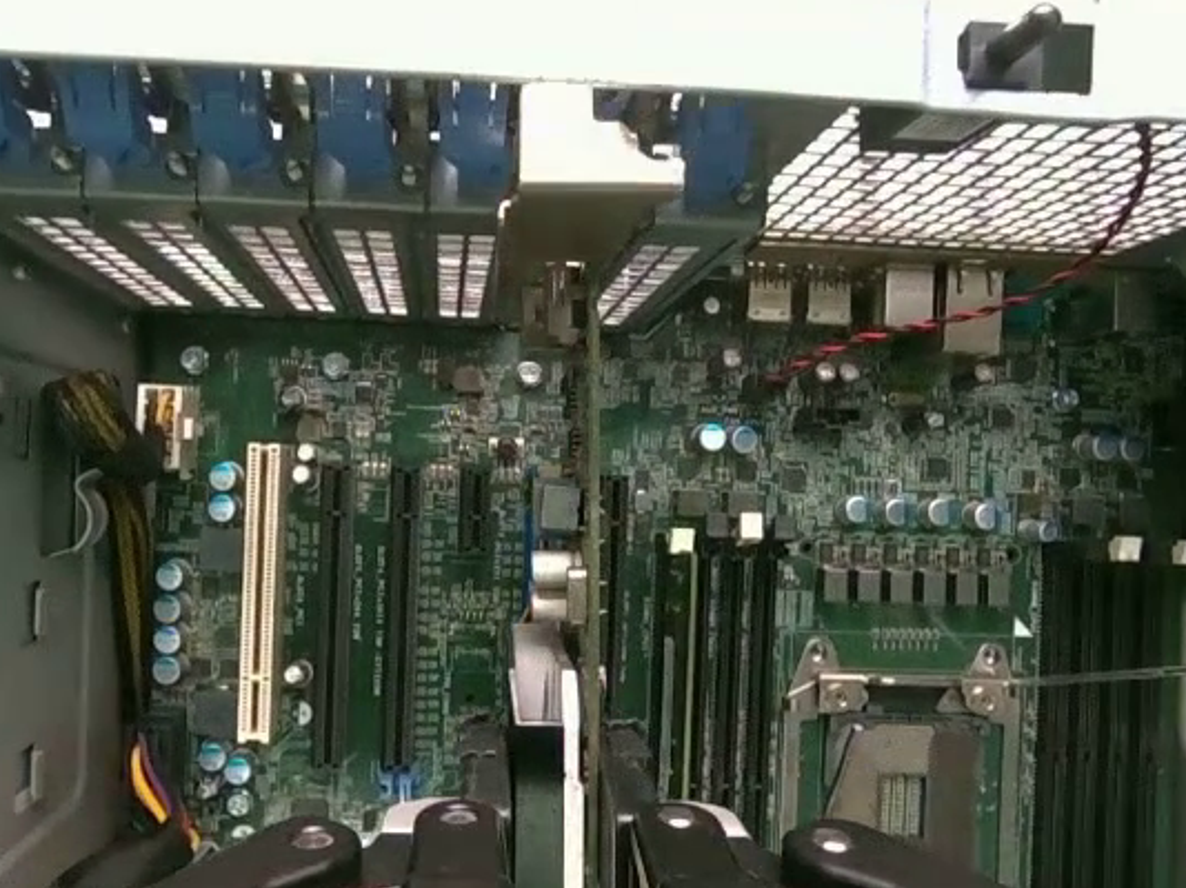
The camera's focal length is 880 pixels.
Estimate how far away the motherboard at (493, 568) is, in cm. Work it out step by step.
True span: about 27.4 cm
Opposite edges: (159, 556), (1051, 590)
Span in the image = sqrt((1051 - 159)^2 + (590 - 556)^2) = 893 px
Distance from the camera = focal length * true span / span in the image = 880 * 27.4 / 893 = 27.0 cm
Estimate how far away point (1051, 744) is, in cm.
26.7
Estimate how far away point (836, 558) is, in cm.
26.7
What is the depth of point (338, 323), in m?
0.260
